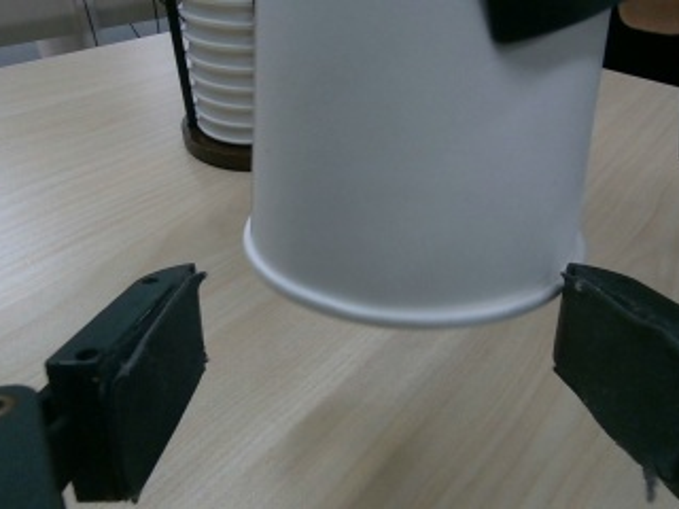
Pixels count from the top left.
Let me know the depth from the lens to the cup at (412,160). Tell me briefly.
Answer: It's roughly 10 cm from the lens.
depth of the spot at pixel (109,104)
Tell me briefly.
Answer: I'd say 56 cm.
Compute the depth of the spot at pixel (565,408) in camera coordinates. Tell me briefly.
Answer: That's 17 cm.
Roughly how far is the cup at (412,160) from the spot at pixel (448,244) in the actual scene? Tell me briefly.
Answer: Approximately 2 cm.
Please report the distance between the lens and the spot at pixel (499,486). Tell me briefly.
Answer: Close to 15 cm.
